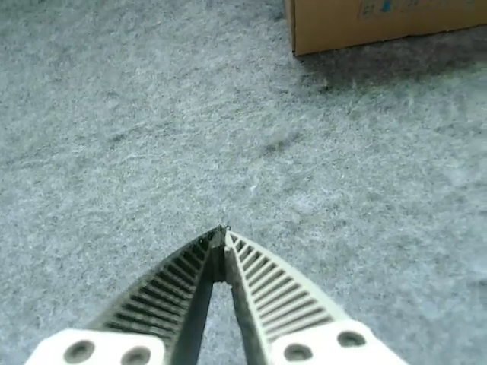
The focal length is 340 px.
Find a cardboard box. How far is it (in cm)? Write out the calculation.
Pixel: (342, 31)
Endpoints: (290, 27), (469, 27)
Size in pixels = 469 - 290 = 179 px
True size ≈ 10.2 cm
Distance = focal length · true size / size in pixels = 340 · 10.2 / 179 = 19.4 cm
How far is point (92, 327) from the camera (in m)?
0.079
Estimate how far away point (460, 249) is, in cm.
15.3
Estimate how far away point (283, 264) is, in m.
0.105
